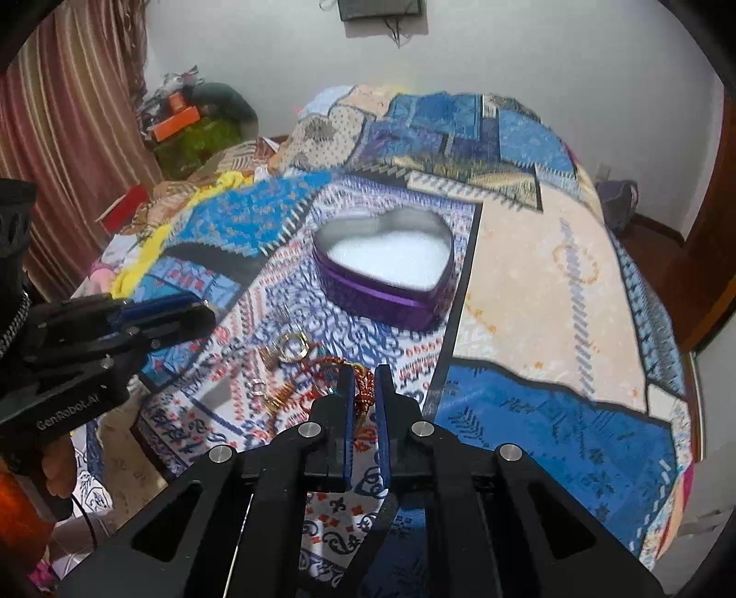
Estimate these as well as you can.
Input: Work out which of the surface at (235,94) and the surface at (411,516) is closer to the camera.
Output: The surface at (411,516)
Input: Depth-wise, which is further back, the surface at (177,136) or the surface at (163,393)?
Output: The surface at (177,136)
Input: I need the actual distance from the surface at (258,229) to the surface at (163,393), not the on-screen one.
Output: ~0.190 m
